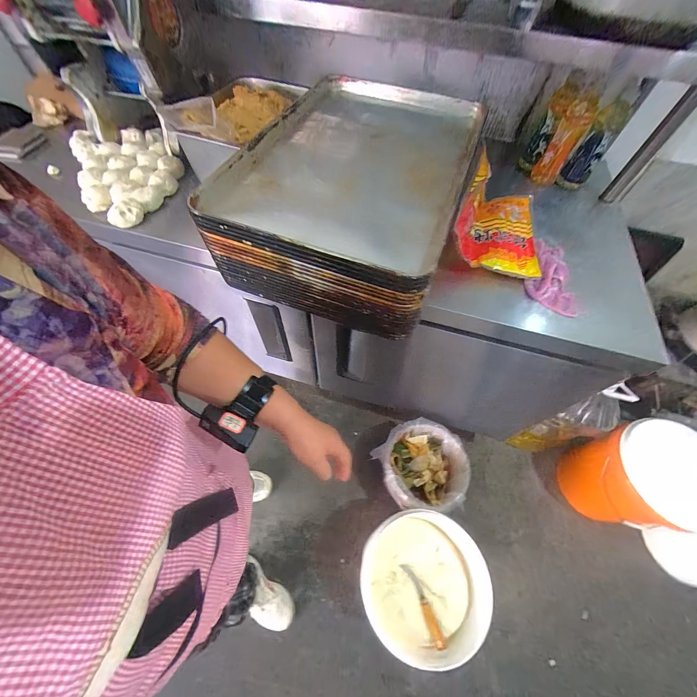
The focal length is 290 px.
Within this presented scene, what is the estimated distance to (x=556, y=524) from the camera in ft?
3.71

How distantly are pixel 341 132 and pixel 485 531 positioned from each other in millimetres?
1339

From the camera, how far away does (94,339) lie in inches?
7.44

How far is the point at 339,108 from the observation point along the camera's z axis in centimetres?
68.5

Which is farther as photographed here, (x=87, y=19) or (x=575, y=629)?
(x=575, y=629)

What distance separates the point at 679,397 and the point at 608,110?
3.267 feet

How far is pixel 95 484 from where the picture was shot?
187 millimetres

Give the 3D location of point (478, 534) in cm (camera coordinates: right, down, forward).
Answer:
(47.5, 68.1, 106.9)

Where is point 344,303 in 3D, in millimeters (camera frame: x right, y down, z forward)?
(-6, -76, 494)

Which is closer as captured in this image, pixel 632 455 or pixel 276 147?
pixel 276 147

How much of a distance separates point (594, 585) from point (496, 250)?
123.2cm

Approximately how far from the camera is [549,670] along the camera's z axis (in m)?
0.91

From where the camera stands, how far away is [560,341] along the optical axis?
0.60 meters

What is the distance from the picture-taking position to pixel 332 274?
44.6 cm

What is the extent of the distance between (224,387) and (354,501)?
3.090 ft

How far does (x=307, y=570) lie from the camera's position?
1.03 m

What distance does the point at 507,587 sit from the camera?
3.281 ft

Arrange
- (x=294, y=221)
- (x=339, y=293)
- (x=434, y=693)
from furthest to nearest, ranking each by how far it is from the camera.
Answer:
1. (x=434, y=693)
2. (x=294, y=221)
3. (x=339, y=293)

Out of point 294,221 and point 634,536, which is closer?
point 294,221

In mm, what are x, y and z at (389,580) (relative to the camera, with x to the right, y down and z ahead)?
(111, 626, 790)

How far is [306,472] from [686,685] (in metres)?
1.37

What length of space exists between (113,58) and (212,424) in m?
0.94

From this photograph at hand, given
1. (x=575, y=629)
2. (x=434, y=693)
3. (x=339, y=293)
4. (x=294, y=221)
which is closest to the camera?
(x=339, y=293)
